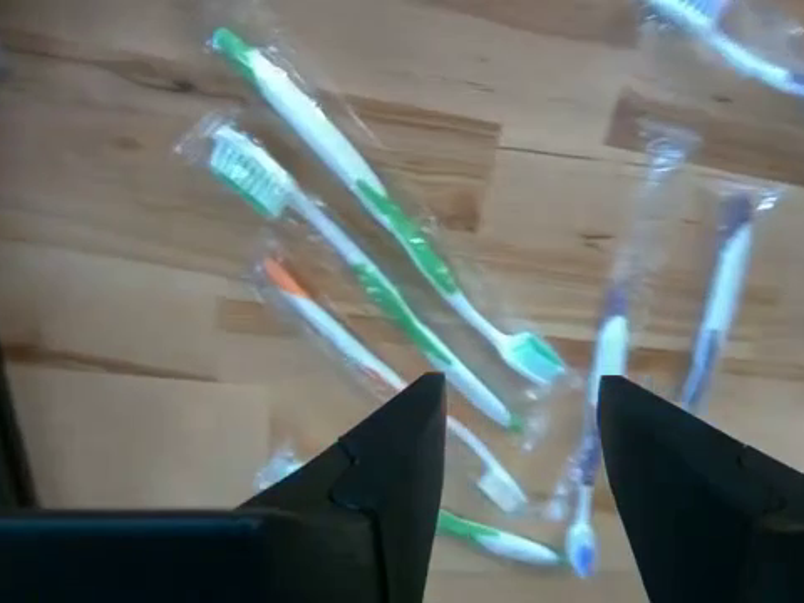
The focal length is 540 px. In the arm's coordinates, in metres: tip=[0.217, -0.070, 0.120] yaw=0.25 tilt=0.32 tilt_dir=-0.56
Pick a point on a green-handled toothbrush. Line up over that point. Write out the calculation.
Green-handled toothbrush: at (409, 240)
Spot straight below the gripper: (432, 200)
Gap right in the picture ≈ -0.010 m
Gap up in the picture ≈ -0.015 m
Picture right, in the arm's axes = (cos(yaw), sin(yaw)) = (cos(0.25), sin(0.25)) = (0.969, 0.247)
Picture up, in the arm's axes = (-sin(yaw), cos(yaw)) = (-0.247, 0.969)
Move = gap right * picture right + gap up * picture up = -0.010 * (0.969, 0.247) + (-0.015) * (-0.247, 0.969) = (-0.006, -0.017) m
Goal = tip + move = (0.217, -0.070) + (-0.006, -0.017) = (0.211, -0.087) m
Length of the move = sqrt((-0.006)^2 + (-0.017)^2) = 0.018 m
Lined up before the move (within 0.02 m)? 0.018 < 0.02, so yes
